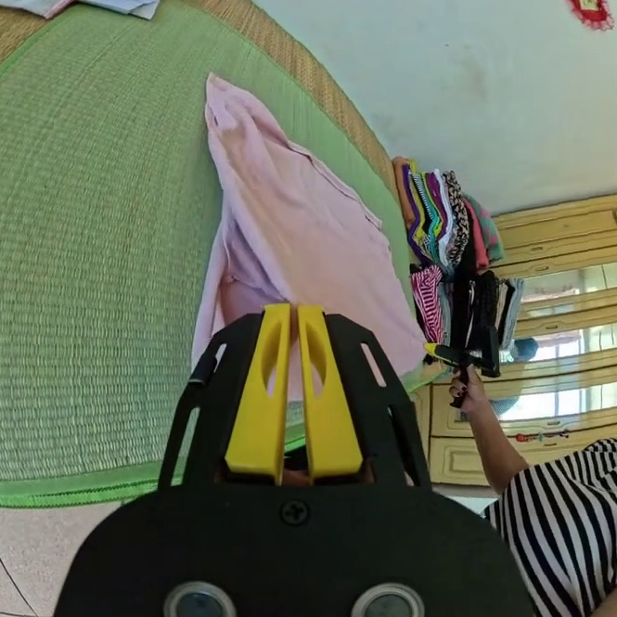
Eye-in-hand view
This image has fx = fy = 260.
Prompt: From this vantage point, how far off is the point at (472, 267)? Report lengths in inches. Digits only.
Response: 56.3

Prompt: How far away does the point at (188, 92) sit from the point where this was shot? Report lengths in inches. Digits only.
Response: 11.4

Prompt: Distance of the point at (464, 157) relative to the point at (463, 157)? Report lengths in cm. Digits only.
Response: 0.7

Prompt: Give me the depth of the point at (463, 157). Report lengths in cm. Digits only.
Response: 116.8

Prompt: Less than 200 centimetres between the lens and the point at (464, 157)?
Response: yes

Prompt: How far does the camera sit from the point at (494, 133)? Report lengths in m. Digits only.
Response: 0.947

